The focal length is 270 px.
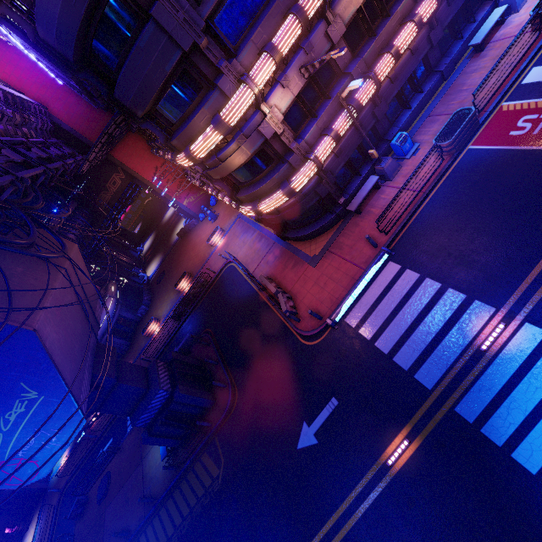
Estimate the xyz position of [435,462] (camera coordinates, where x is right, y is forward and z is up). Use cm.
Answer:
(546, 898, -636)

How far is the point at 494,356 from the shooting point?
362 inches

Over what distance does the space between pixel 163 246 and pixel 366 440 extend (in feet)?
135

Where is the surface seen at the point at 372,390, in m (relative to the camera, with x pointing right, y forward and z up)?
(4.27, 11.44, -5.06)

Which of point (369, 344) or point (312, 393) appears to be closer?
point (369, 344)

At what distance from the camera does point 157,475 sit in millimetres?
18266

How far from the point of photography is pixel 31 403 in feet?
33.8

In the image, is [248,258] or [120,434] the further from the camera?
[120,434]

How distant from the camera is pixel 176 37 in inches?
406

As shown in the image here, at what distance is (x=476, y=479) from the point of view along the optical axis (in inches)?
322

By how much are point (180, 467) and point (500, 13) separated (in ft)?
107

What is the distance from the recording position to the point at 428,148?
1520cm

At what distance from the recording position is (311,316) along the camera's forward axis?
50.6 feet

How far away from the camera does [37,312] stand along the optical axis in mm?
10359

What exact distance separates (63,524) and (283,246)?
31.8 metres

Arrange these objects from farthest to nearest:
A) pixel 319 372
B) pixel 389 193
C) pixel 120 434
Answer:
pixel 120 434
pixel 389 193
pixel 319 372

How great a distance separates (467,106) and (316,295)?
13.1m

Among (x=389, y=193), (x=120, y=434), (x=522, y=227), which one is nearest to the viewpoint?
(x=522, y=227)

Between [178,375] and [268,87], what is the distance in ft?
56.1

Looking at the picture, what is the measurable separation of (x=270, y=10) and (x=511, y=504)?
753 inches

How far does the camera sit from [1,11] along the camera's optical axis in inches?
423

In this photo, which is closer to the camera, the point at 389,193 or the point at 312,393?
the point at 312,393

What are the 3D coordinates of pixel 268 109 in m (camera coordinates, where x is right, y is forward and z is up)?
(-0.10, 12.68, 7.55)
